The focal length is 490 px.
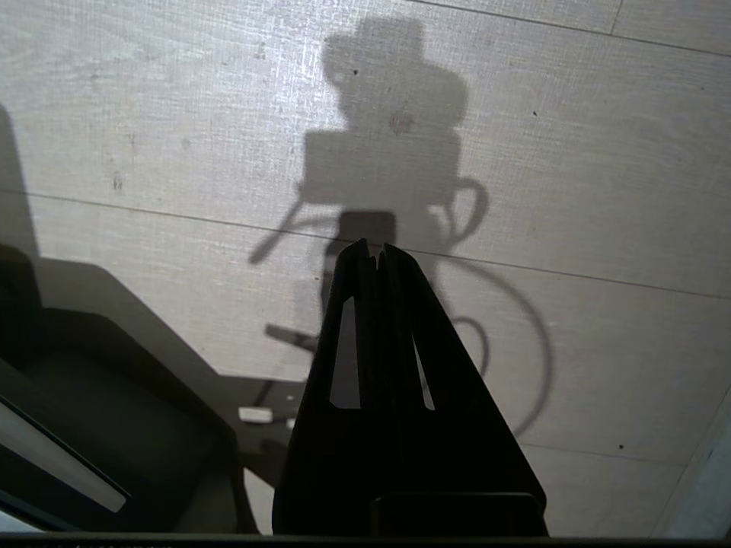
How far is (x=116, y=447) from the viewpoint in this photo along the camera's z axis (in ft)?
1.045

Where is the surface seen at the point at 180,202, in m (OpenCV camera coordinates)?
(-0.162, -0.063, 0.424)

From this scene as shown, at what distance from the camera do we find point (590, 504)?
569 millimetres

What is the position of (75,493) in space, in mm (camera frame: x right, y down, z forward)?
(-166, 126, 271)

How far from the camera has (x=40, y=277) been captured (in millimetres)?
445

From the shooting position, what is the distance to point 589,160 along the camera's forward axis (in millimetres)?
425

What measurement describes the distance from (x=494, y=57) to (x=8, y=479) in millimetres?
424

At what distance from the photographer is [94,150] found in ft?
1.323

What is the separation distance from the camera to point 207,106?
0.395m

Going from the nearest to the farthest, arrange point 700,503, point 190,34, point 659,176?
point 190,34, point 659,176, point 700,503

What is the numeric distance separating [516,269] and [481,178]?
9.3 centimetres

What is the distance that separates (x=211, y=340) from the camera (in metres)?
0.477

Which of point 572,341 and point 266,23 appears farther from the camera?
point 572,341

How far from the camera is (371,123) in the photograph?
1.332 ft

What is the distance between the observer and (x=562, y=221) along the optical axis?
44.5 cm

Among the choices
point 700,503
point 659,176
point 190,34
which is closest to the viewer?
point 190,34

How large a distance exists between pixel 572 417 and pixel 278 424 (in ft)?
1.016

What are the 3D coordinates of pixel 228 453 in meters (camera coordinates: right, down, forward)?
(-0.150, 0.197, 0.533)

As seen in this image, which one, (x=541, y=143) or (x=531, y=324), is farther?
(x=531, y=324)

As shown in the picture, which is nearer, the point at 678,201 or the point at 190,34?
the point at 190,34

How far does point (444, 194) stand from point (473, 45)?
0.119 metres

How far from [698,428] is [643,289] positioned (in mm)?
186

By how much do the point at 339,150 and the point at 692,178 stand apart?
0.302 metres
